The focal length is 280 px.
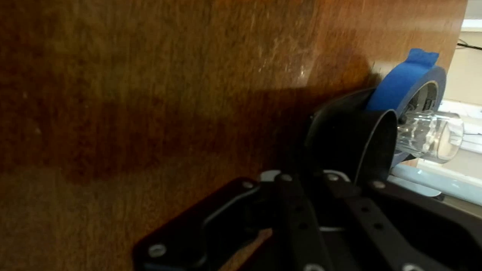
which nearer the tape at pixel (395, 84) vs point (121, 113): point (121, 113)
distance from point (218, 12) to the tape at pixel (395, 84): 159mm
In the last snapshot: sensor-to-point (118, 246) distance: 141mm
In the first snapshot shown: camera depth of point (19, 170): 103mm
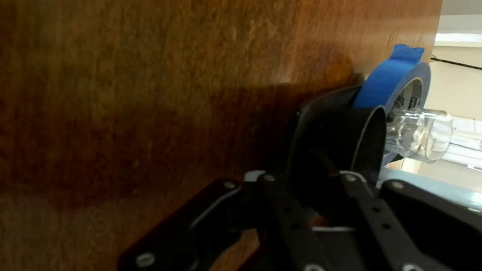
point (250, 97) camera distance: 165mm
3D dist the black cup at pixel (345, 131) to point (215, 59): 90mm
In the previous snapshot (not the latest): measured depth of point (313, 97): 217mm
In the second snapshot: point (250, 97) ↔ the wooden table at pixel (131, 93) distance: 72mm
